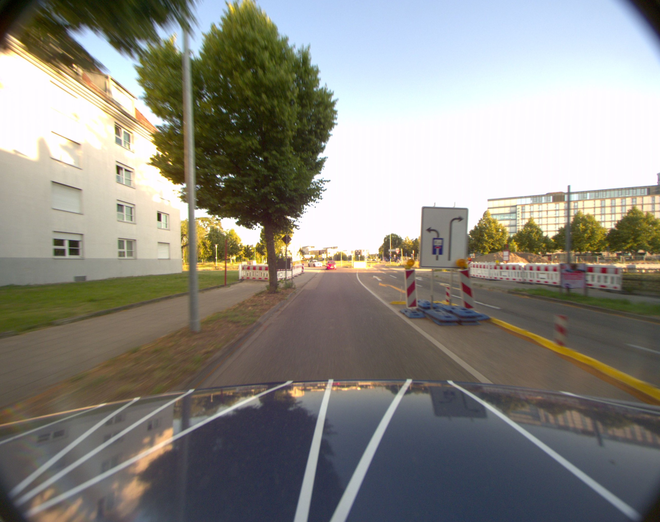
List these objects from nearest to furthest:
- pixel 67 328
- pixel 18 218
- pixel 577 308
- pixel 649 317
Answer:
pixel 67 328, pixel 649 317, pixel 577 308, pixel 18 218

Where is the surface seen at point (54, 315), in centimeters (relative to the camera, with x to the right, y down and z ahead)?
(-758, 141, 634)

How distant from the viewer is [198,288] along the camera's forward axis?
1190cm

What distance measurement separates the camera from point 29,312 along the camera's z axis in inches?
260

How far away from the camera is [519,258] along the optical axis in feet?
83.0

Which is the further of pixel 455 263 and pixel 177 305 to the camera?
pixel 177 305

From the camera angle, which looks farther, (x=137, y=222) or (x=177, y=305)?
(x=137, y=222)

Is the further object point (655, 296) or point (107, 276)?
point (107, 276)

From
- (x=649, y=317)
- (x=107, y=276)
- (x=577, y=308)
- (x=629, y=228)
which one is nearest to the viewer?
(x=649, y=317)

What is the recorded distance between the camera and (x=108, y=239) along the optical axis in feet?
51.3

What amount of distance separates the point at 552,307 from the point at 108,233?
24.1m

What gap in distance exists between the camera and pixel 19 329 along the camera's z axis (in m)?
5.00

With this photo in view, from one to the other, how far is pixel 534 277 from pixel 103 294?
67.4 ft

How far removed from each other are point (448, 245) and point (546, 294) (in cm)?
681

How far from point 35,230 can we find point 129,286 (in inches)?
199

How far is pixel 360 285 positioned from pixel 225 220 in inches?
354

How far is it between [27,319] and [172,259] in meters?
17.7

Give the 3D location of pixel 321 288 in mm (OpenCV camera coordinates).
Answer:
(-593, 1506, 13922)

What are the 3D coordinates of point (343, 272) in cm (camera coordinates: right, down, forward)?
(152, 112, 2902)

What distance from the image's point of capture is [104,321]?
238 inches

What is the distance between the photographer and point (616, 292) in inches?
364

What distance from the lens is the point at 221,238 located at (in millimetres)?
56667

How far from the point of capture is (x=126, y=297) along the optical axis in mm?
8855
